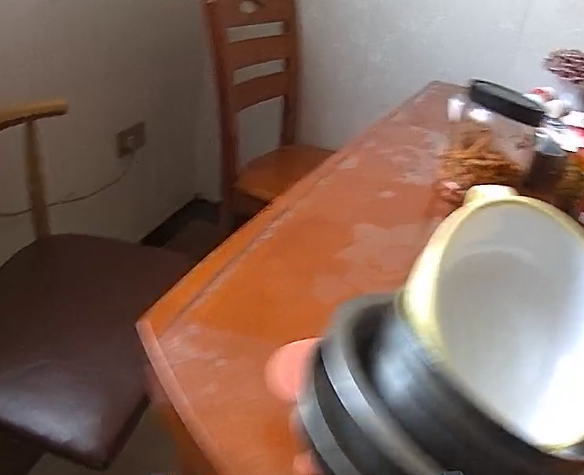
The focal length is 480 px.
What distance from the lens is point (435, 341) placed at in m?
0.17

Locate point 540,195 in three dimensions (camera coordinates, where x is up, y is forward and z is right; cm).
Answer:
(7.6, 62.3, 34.8)

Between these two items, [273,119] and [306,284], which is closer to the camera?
[306,284]

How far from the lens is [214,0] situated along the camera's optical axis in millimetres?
988

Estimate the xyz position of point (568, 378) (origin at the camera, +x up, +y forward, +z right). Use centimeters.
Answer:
(-6.1, 19.5, 13.2)

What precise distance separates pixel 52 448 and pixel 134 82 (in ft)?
3.11

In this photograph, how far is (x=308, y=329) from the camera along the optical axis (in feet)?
1.02

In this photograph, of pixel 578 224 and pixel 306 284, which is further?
pixel 578 224

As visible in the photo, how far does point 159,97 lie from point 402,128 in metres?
0.83

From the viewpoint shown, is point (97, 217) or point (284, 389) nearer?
point (284, 389)

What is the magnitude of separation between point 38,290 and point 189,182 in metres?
0.94

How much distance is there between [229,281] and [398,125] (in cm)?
49.8

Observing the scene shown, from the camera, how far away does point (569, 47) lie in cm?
107.6

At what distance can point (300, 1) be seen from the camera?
4.298 feet

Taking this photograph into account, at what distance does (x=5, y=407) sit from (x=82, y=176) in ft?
2.25

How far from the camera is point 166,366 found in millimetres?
266

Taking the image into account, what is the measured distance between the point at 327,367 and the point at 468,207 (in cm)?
9.0

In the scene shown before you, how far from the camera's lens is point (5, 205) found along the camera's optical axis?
2.821 ft

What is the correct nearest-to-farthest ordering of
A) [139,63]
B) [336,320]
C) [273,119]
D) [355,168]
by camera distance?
[336,320] < [355,168] < [139,63] < [273,119]

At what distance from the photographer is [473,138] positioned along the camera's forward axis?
1.602 ft

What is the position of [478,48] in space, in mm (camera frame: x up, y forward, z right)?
(543, 1187, 489)

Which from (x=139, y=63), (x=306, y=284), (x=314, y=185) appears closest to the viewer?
(x=306, y=284)

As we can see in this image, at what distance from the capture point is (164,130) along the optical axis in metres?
1.40
